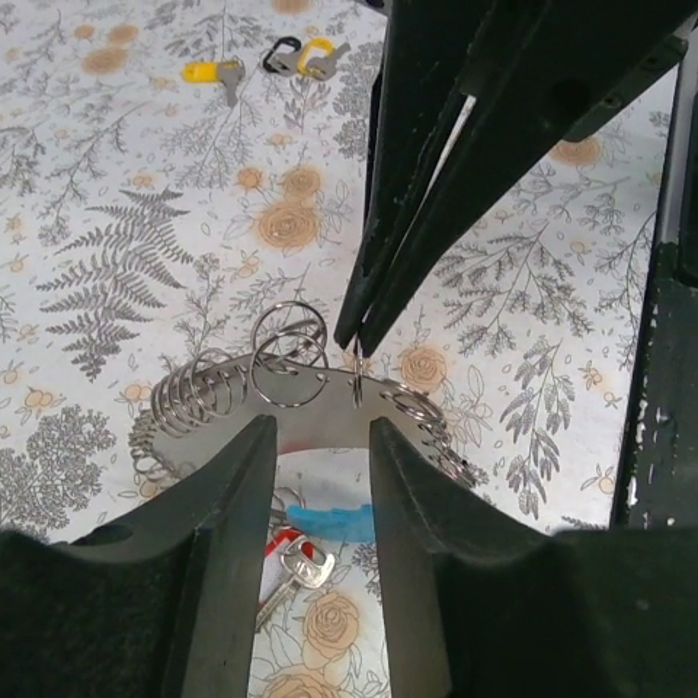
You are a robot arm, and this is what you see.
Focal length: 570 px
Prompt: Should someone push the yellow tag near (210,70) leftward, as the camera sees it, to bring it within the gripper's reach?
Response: no

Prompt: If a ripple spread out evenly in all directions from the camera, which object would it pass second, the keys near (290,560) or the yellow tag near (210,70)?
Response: the yellow tag

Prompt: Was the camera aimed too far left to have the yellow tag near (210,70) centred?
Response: no

